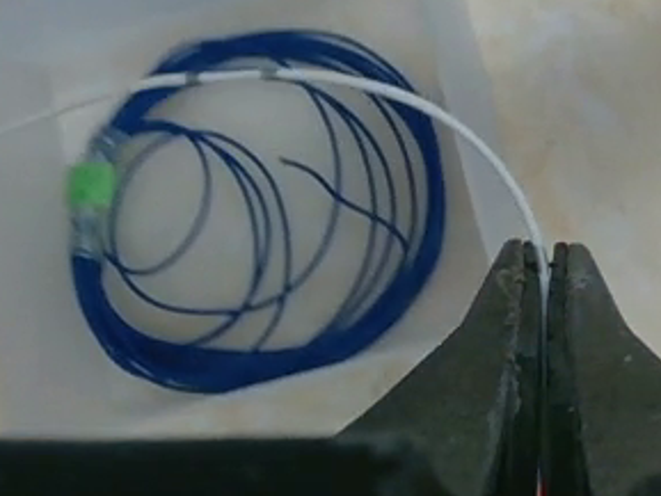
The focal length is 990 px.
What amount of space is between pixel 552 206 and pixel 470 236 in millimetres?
31

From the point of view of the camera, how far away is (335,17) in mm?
366

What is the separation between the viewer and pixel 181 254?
387mm

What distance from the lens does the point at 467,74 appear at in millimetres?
348

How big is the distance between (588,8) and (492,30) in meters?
0.035

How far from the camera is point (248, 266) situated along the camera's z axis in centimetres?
37.7

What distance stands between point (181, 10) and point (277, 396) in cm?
15.0

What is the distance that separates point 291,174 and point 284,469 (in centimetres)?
33.8

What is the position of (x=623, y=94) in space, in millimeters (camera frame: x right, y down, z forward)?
(100, -52, 327)

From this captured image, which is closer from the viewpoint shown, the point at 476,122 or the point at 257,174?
the point at 476,122

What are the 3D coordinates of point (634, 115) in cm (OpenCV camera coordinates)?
(10.4, -4.5, 32.6)

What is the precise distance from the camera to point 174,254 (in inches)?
15.17

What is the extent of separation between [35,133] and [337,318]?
148 mm

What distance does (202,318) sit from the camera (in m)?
0.384

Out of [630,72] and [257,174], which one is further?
[257,174]

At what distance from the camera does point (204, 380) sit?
381 millimetres

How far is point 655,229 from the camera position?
1.061 feet

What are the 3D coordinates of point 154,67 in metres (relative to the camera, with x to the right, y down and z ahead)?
(-0.065, -0.070, 0.396)

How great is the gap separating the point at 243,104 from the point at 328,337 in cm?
9.2

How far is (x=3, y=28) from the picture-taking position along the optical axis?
427 mm
